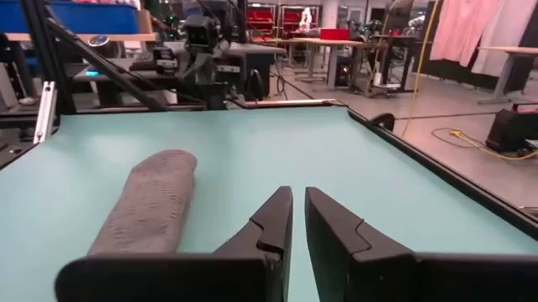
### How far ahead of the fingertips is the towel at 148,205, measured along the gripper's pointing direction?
15.6 centimeters

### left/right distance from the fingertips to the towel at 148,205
left by 14.3 centimeters

